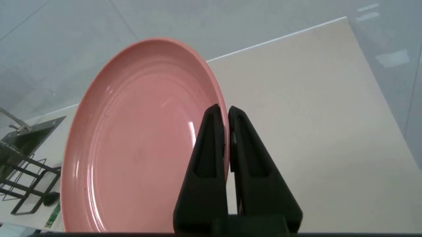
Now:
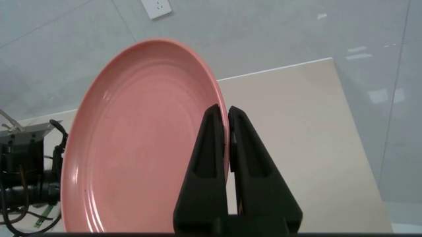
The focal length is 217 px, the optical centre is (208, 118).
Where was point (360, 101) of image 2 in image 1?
[379, 64]
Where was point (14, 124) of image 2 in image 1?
[22, 124]
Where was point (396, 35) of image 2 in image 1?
out of view
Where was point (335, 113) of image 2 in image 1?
[354, 79]
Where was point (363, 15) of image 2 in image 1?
out of view
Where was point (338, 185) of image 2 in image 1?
[364, 161]
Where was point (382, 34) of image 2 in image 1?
out of view
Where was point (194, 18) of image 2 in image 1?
out of view
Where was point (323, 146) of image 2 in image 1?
[343, 118]
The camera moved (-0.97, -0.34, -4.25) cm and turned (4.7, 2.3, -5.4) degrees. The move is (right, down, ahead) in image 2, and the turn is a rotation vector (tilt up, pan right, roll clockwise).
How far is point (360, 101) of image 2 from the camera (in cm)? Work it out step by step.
In image 1: (379, 64)
Lens distortion: small
Corrected for the turn = (379, 64) rotated by (-4.7, -2.3, 5.4) degrees = (366, 99)
Disparity in x = 366 - 360 = 6 px, too small to triangulate
Depth by eye ≈ 68.4 cm
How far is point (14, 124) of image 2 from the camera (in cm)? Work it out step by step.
In image 1: (22, 124)
Lens distortion: small
Corrected for the turn = (22, 124) rotated by (-4.7, -2.3, 5.4) degrees = (5, 124)
Disparity in x = 5 - 14 = -9 px, too small to triangulate
Depth by eye ≈ 116.5 cm
